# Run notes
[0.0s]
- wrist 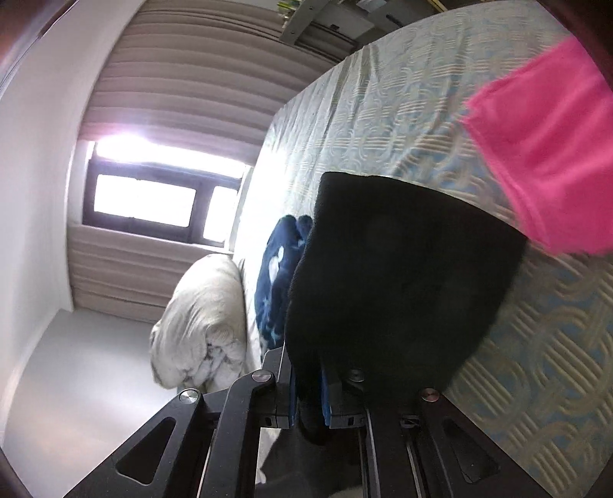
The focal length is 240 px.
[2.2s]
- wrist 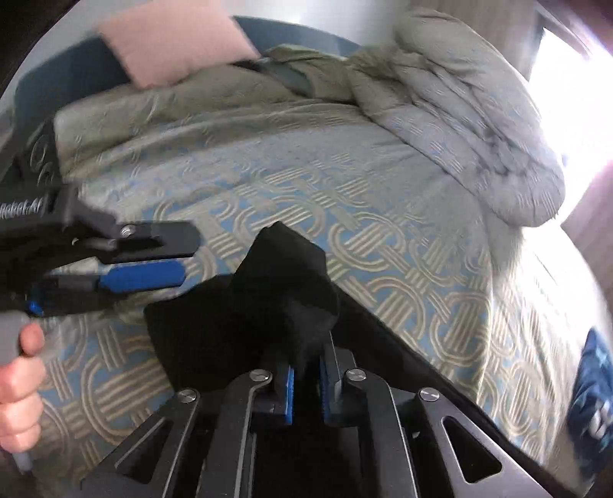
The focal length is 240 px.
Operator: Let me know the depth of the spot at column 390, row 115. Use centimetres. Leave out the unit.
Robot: 49
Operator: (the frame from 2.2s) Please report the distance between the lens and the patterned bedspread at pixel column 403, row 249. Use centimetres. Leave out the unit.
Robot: 22
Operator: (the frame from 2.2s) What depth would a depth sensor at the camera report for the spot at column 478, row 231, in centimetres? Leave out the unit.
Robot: 29
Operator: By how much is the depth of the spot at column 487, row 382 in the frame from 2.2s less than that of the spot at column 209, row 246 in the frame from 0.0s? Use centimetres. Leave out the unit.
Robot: 217
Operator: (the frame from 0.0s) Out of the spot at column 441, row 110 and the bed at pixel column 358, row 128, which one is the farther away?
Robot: bed at pixel column 358, row 128
